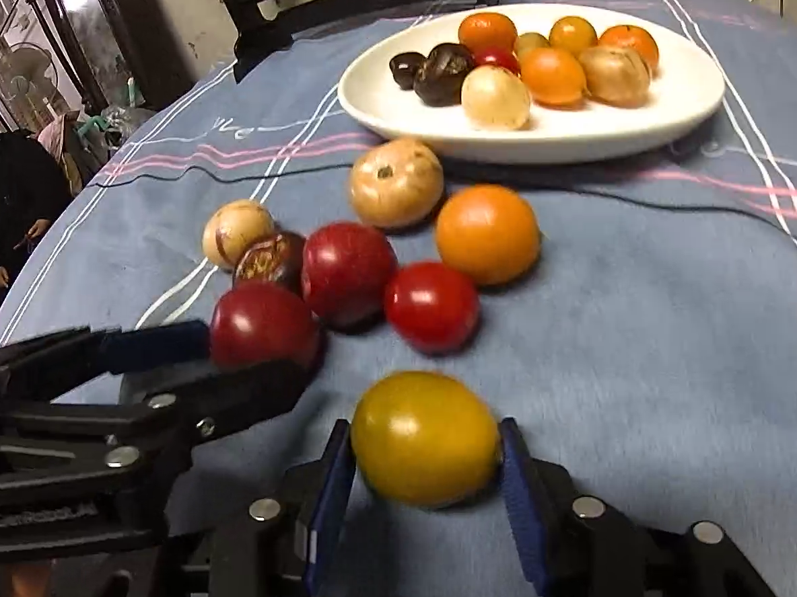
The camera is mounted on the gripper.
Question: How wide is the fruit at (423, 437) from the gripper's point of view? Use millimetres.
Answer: 40 millimeters.

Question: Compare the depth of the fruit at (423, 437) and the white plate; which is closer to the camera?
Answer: The fruit.

